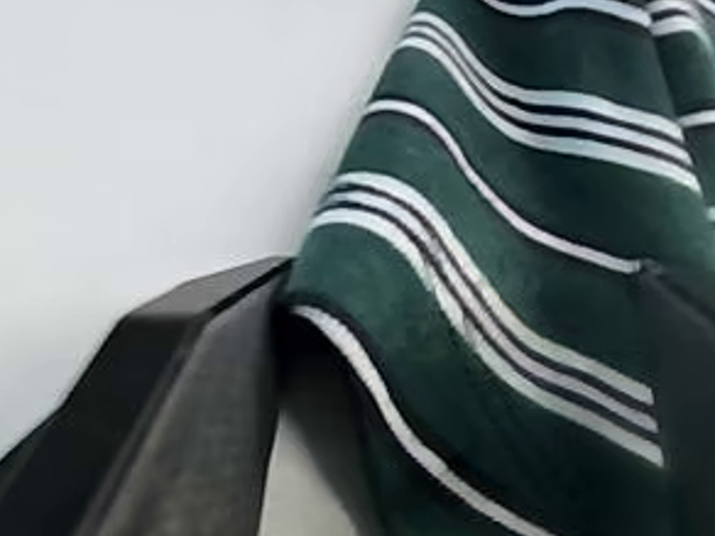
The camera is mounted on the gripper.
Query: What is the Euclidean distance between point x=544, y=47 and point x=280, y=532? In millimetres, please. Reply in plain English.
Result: Roughly 83 millimeters in a straight line.
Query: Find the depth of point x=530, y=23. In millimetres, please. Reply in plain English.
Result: 121 millimeters from the camera.
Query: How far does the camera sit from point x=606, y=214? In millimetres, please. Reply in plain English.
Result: I'd estimate 105 millimeters.
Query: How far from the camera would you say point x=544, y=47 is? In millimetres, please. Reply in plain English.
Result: That's 118 millimeters.
